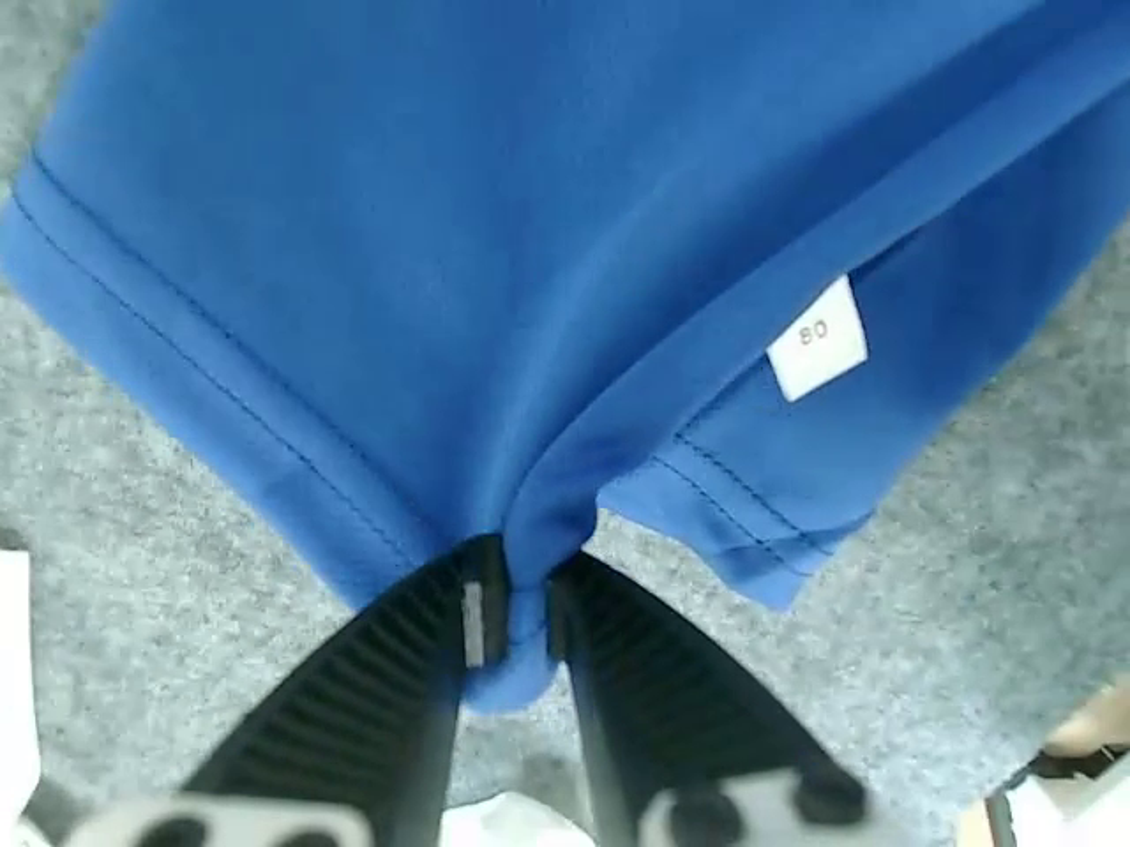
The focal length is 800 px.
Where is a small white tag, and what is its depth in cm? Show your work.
Position in the image: (816, 337)
Edges: (772, 365), (859, 315)
Size in pixels = sqrt((859 - 772)**2 + (365 - 315)**2) = 100 px
Real size ~ 1.8 cm
Distance from the camera = focal length * real size / size in pixels = 800 * 1.8 / 100 = 14.4 cm
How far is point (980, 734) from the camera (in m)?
0.217
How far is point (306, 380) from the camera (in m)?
0.142
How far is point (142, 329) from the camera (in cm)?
13.7
